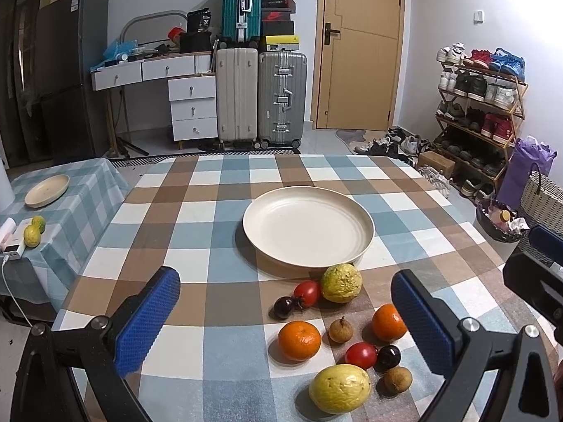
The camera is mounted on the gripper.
(1) Can you confirm whether the wide cream plate located at (301, 226) is wider than 500 mm? (Y/N)
Solution: N
(2) In camera depth, does carrying the wide cream plate located at (301, 226) to the smooth yellow-green round fruit located at (340, 388) take it farther from the lens or closer to the lens?
Solution: closer
(3) In the frame, which way do you look from the wide cream plate located at (301, 226) to find the smooth yellow-green round fruit located at (340, 388): down or up?
Solution: down
